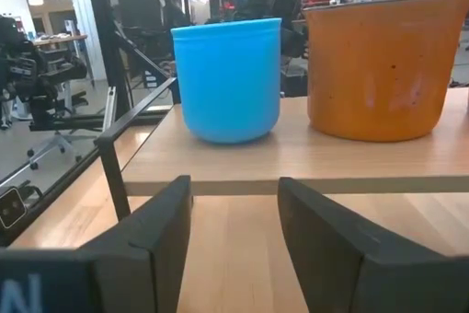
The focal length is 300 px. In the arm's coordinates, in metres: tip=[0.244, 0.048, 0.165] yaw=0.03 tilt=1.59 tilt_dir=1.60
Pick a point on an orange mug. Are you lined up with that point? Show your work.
Orange mug: at (383, 42)
Spot straight below the gripper: below the image
Offset right in the image ≈ 0.110 m
Offset up in the image ≈ 0.107 m
Image right, in the arm's axes = (cos(yaw), sin(yaw)) = (cos(0.03), sin(0.03)) = (1.000, 0.030)
Image up, in the arm's axes = (-sin(yaw), cos(yaw)) = (-0.030, 1.000)
Move = offset right × image right + offset up × image up = 0.110 × (1.000, 0.030) + 0.107 × (-0.030, 1.000) = (0.107, 0.110) m
New position = tip + move = (0.244, 0.048) + (0.107, 0.110) = (0.351, 0.158) m
Length of the move = √(0.107² + 0.110²) = 0.153 m
Lined up (within 0.02 m)? 0.153 ≥ 0.02, so no
